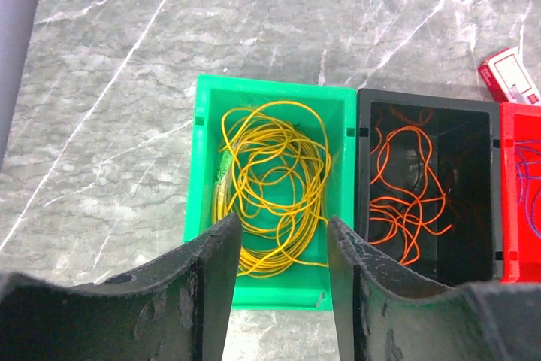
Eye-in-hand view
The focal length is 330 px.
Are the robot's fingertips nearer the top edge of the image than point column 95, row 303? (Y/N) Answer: Y
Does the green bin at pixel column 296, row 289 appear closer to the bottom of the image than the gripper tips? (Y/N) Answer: Y
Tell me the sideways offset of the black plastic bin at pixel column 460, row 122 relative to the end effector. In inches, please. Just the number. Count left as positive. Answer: -6
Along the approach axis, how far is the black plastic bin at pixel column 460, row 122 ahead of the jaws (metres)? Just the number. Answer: 0.14
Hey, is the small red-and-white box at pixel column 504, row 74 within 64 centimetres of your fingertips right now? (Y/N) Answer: Y
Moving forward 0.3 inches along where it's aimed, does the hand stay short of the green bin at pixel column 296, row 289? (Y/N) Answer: Y
